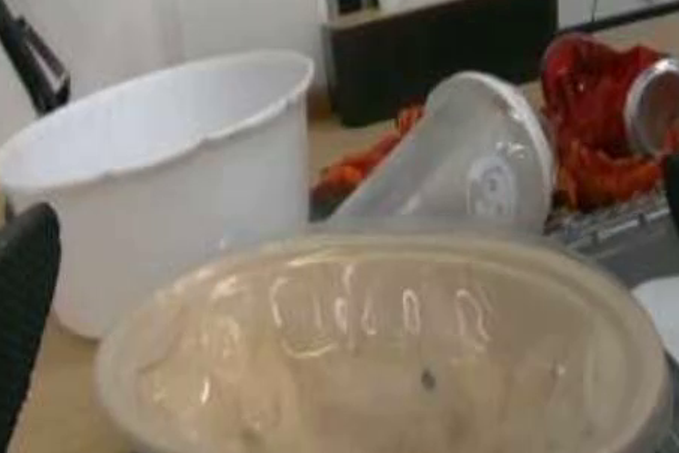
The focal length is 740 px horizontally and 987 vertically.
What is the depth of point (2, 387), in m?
0.100
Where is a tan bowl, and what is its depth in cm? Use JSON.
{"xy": [387, 401], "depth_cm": 30.3}
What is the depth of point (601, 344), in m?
0.245
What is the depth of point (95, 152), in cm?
57.9
